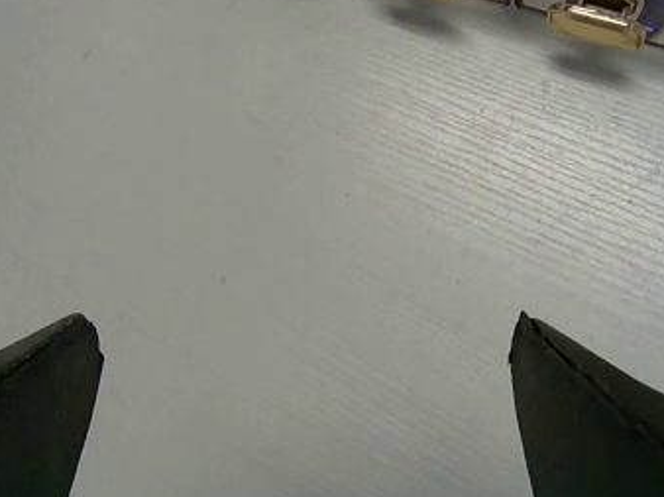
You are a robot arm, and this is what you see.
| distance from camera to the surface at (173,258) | 382mm |
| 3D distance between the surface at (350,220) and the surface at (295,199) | 29mm |
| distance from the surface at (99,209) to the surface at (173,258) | 51mm |
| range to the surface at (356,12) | 371mm |
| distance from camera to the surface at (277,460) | 356mm |
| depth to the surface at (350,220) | 360mm |
